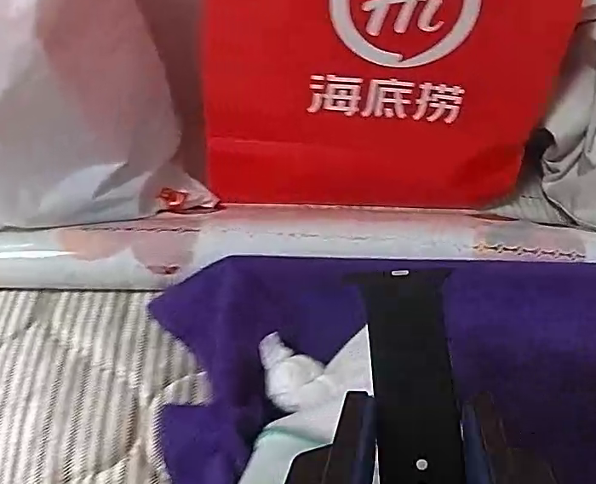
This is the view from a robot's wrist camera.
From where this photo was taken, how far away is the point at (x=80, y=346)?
0.281 metres
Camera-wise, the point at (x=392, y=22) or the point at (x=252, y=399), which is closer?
the point at (x=252, y=399)
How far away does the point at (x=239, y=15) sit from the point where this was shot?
0.280 metres
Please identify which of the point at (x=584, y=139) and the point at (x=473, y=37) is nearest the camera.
the point at (x=473, y=37)
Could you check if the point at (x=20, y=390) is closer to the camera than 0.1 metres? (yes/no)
no
